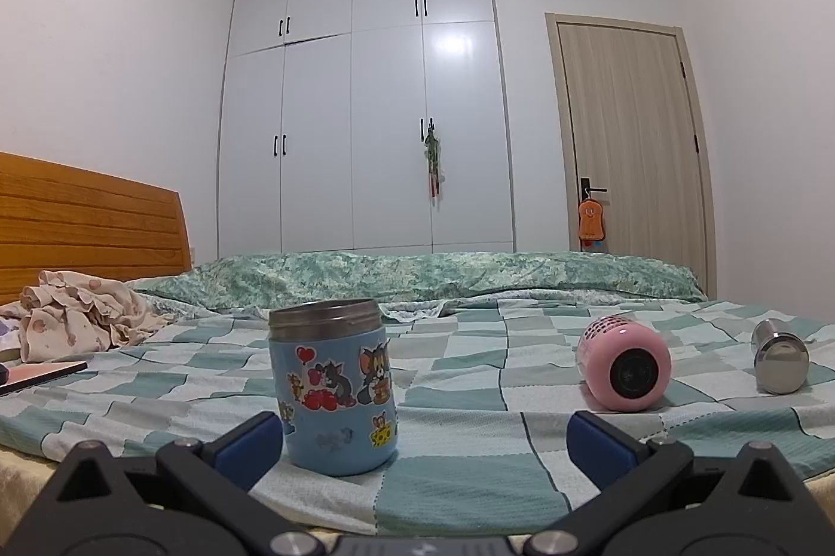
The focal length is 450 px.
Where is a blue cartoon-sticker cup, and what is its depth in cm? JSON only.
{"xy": [336, 393], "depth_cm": 27.4}
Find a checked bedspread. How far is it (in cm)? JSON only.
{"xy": [471, 498], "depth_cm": 23.3}
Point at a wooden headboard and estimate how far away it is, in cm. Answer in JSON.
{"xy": [58, 223], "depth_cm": 117.6}
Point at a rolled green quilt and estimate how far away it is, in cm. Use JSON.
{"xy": [441, 276], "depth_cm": 124.1}
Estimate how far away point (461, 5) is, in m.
2.277
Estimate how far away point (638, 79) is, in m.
2.217
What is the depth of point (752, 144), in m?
1.778
